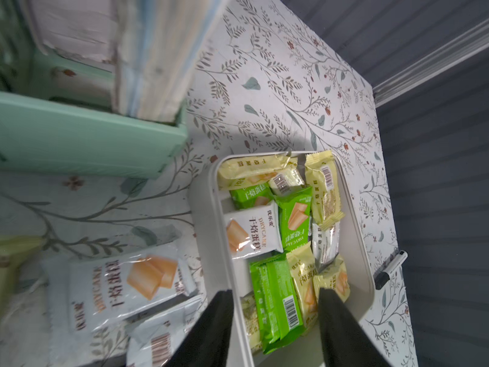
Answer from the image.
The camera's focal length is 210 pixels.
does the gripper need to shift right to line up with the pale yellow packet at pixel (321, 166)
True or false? True
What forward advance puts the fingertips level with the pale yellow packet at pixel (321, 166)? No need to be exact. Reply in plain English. Along where the gripper points, the separation between its tips and the pale yellow packet at pixel (321, 166) is 16 cm.
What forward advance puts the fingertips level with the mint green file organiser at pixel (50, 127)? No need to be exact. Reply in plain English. Depth-wise, along the approach, the mint green file organiser at pixel (50, 127) lies in front of the fingers by 3 cm.
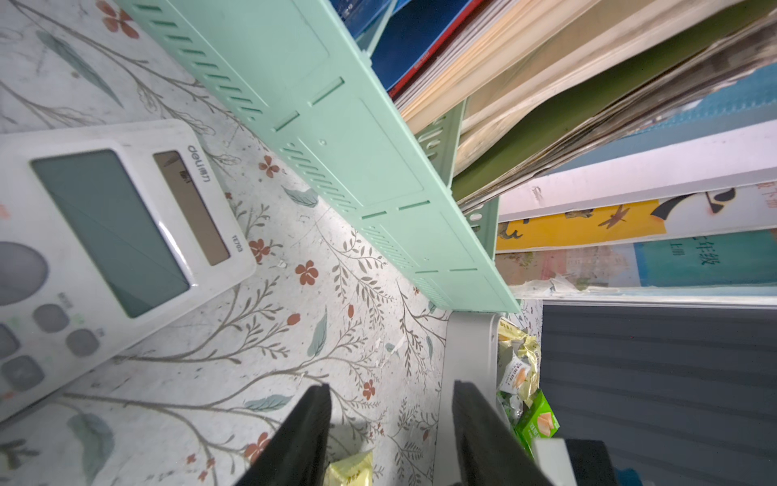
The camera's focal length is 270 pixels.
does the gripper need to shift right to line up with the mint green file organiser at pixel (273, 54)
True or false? False
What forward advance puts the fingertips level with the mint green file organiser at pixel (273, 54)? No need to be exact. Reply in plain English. Along where the gripper points, the separation between its tips and the mint green file organiser at pixel (273, 54) is 8 cm.
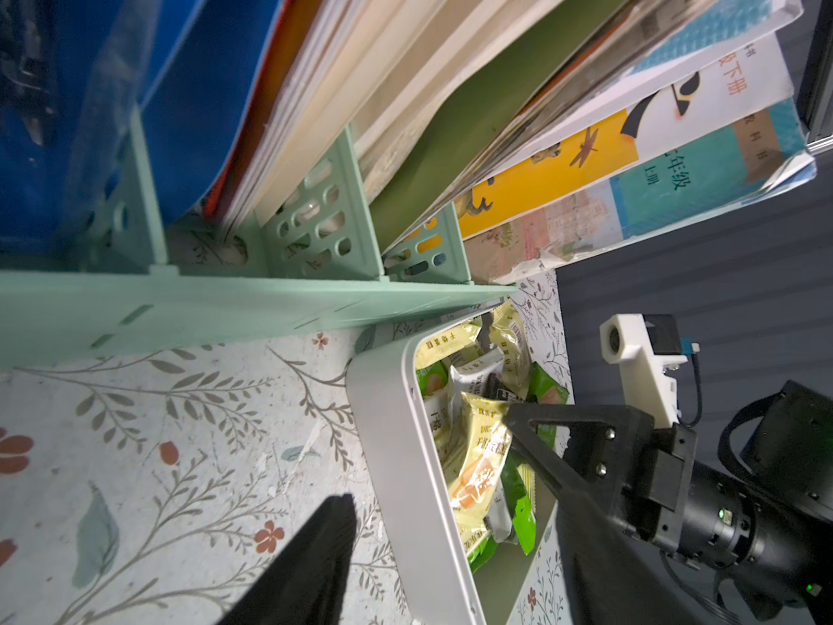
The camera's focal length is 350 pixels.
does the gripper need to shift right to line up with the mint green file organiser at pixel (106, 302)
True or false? False
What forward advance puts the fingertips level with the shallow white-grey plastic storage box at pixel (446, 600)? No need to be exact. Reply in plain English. Along where the gripper points, the separation between its tips and the shallow white-grey plastic storage box at pixel (446, 600) is 6 cm.
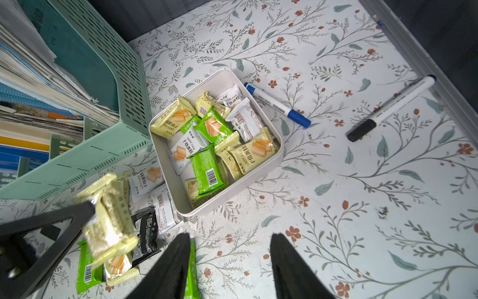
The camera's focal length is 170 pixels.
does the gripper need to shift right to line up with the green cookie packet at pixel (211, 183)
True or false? False
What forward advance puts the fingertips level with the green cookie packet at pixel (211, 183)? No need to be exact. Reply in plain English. Along where the gripper points, the separation between its tips and the green cookie packet at pixel (211, 183) is 15 cm.
